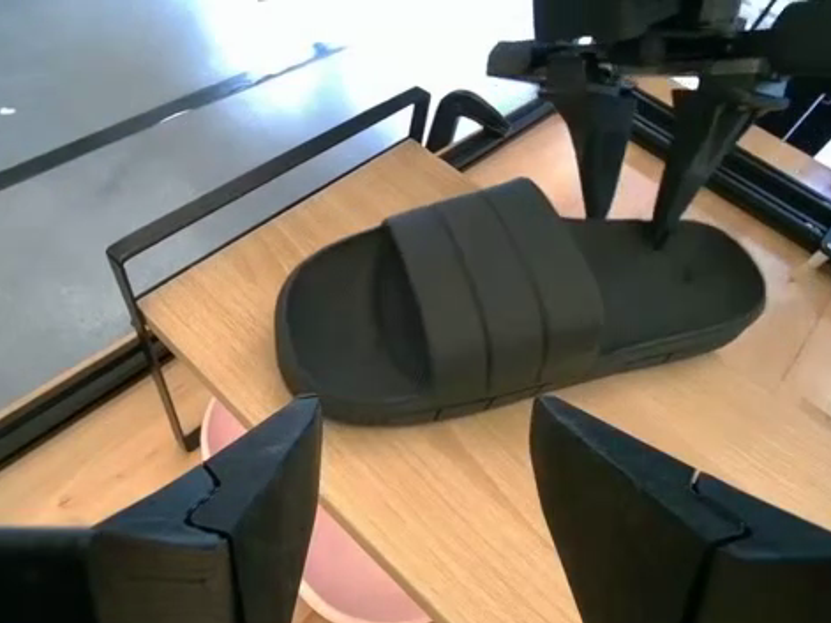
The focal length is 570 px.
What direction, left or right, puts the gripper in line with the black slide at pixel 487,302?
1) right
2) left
1) right
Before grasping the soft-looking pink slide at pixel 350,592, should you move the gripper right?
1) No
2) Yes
1) No
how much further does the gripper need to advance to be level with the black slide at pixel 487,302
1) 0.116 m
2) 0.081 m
1) 0.116 m
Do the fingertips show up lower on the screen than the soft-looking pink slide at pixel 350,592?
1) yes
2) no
2) no
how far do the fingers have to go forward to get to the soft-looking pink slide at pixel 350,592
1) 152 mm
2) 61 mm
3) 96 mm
1) 152 mm
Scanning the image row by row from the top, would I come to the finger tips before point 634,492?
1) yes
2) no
1) yes
